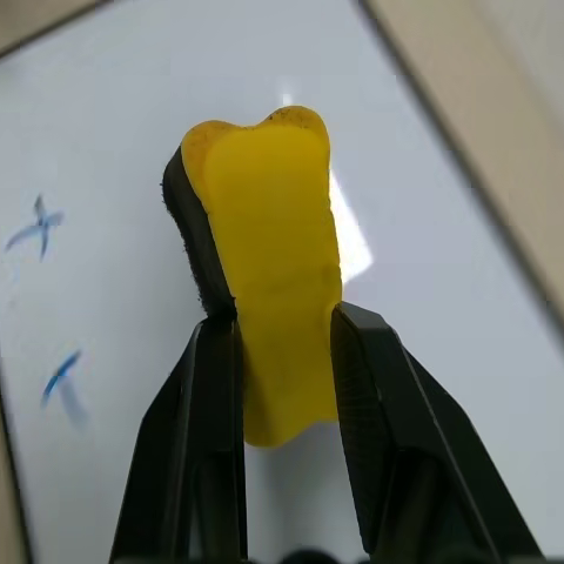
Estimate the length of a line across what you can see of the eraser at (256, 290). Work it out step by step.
True size ≈ 6.7 cm
Edge pixels: (243, 127), (270, 445)
Apparent size = √((270 − 243)² + (445 − 127)²) = 319 px
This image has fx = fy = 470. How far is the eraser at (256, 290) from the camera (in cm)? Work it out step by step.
Distance = focal length × true size ÷ apparent size = 470 × 6.7 ÷ 319 = 9.9 cm
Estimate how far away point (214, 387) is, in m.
0.072
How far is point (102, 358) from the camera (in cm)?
19.9
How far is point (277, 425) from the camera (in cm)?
9.9
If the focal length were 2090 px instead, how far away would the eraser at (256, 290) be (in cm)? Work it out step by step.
Distance = focal length × true size ÷ apparent size = 2090 × 6.7 ÷ 319 = 43.9 cm
